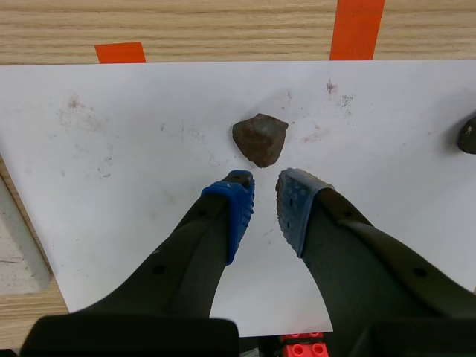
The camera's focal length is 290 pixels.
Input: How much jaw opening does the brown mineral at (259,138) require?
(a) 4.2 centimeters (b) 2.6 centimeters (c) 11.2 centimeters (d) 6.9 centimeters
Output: b
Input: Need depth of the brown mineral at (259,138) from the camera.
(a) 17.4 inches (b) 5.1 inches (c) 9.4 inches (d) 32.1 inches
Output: b
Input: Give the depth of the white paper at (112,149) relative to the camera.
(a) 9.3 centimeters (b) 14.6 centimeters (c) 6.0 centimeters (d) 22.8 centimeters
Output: b
